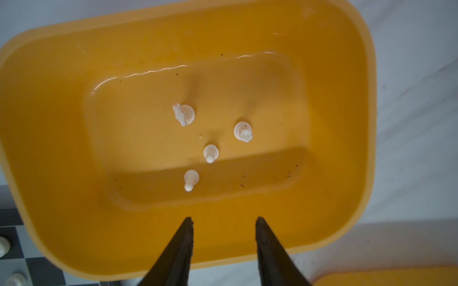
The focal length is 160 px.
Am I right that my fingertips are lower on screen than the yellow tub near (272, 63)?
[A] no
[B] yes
B
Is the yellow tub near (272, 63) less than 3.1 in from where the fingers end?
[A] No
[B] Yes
A
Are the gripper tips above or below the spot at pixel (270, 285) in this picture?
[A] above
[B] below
A
